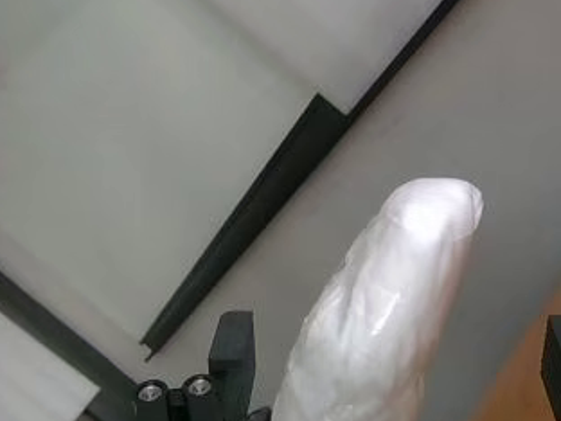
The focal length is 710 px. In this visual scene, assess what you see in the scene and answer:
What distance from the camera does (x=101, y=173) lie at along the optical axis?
1.370 meters

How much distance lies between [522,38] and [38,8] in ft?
2.452

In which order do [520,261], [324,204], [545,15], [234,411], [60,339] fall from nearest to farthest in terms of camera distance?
[234,411]
[545,15]
[520,261]
[324,204]
[60,339]

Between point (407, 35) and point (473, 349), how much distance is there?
1.827 ft

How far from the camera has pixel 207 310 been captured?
5.082 ft

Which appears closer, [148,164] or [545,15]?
[545,15]

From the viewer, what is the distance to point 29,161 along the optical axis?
1539mm

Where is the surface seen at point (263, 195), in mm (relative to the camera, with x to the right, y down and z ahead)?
(-23, -24, 1055)

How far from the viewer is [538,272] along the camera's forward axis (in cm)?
83.4

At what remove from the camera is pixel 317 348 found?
22.8 cm

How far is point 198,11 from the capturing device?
0.856 m

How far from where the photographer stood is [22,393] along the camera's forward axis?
2294 millimetres

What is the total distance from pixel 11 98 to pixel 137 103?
38.0cm

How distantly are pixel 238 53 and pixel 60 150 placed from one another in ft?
2.131

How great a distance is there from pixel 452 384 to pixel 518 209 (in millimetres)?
473

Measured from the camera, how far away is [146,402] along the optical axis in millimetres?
142

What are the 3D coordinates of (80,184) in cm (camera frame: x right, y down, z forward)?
(-39.7, -5.5, 146.6)

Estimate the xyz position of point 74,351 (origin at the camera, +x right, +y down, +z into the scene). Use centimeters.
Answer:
(-64.5, 44.1, 236.8)

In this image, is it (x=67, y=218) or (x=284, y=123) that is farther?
(x=67, y=218)

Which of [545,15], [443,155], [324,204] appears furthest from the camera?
[324,204]

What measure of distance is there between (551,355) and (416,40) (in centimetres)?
53.8

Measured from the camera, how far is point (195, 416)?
0.453 feet

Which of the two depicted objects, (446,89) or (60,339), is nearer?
(446,89)
